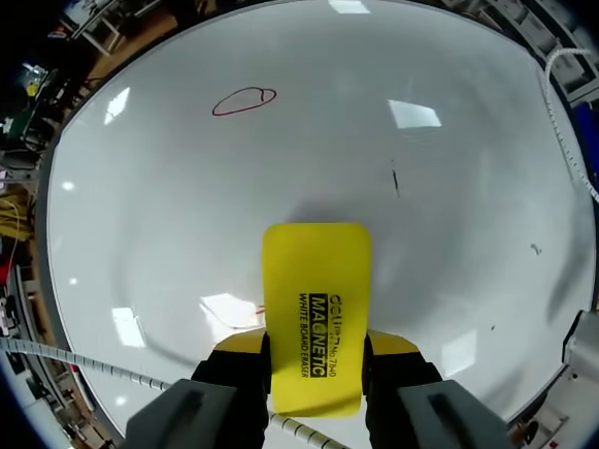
[request] What's the depth of the point at (276,159) in this frame?
a: 21.7 cm b: 12.9 cm
[reply] b
[request] Report the point-to-point distance between the point at (158,224) and the point at (276,159).
a: 21.0 cm b: 4.4 cm c: 46.1 cm d: 9.6 cm
[reply] d
[request] What's the depth to the point at (357,202)?
a: 26.2 cm b: 5.8 cm c: 12.3 cm
[reply] c
[request] Estimate the camera's range to the point at (164,190).
a: 13.5 cm b: 25.5 cm
[reply] a
[request] For the log: distance between the point at (384,111) and the point at (164,190)?
a: 16.2 cm b: 23.8 cm c: 11.0 cm
[reply] a
[request] How far away from the viewer does the point at (421,201) sit?
a: 42.6 cm b: 22.6 cm c: 12.0 cm
[reply] c
